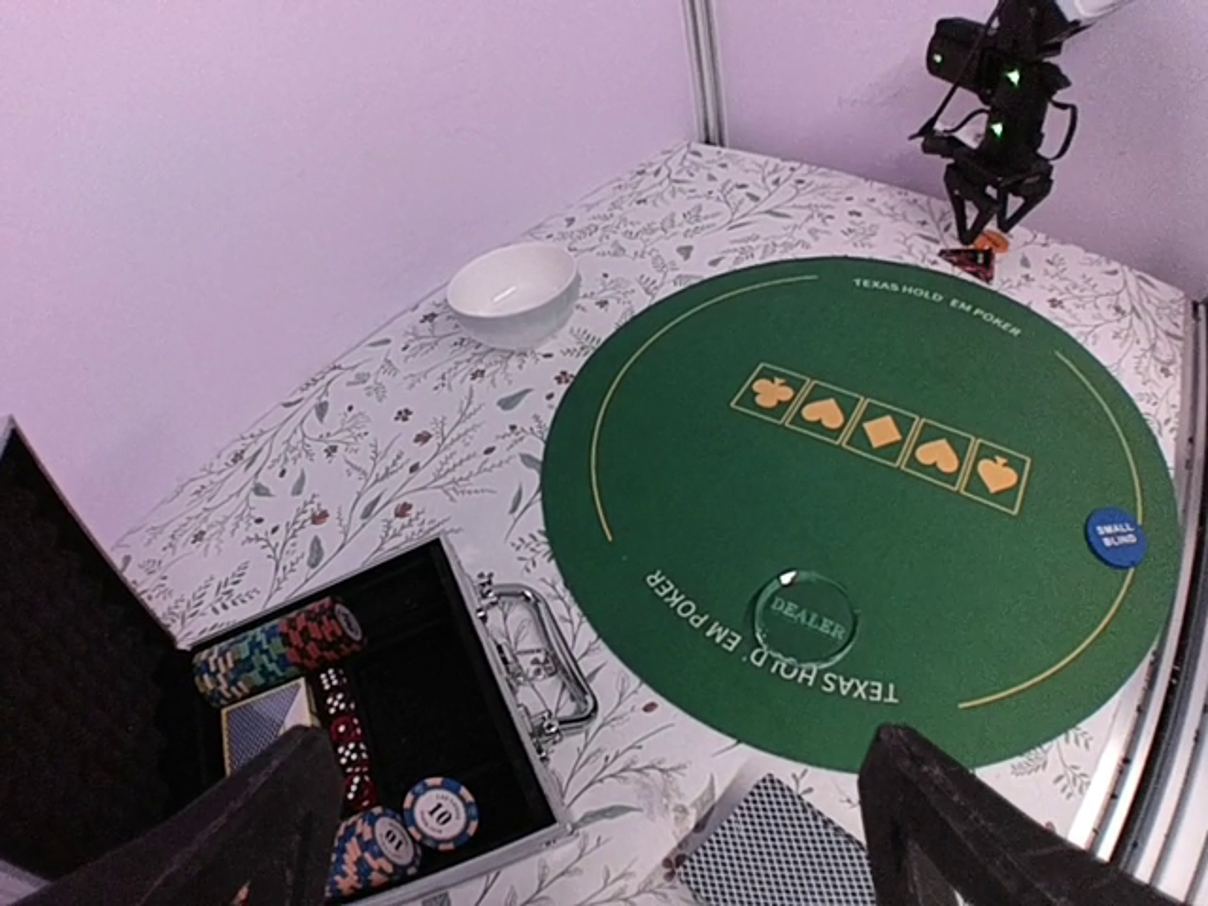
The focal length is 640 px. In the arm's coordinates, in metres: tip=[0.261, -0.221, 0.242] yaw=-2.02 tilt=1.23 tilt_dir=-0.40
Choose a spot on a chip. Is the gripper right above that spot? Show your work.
Chip: at (438, 806)
Going straight down, the gripper lands at: (672, 888)
Offset right in the image ≈ -0.117 m
Offset up in the image ≈ 0.040 m
Image right, in the arm's axes = (cos(yaw), sin(yaw)) = (cos(-2.02), sin(-2.02)) = (-0.434, -0.901)
Image up, in the arm's axes = (-sin(yaw), cos(yaw)) = (0.901, -0.434)
Move = offset right * image right + offset up * image up = -0.117 * (-0.434, -0.901) + 0.040 * (0.901, -0.434) = (0.087, 0.088) m
Goal = tip + move = (0.261, -0.221) + (0.087, 0.088) = (0.348, -0.133) m
Length of the move = sqrt(0.087^2 + 0.088^2) = 0.124 m
Lined up (within 0.02 m)? 0.124 >= 0.02, so no
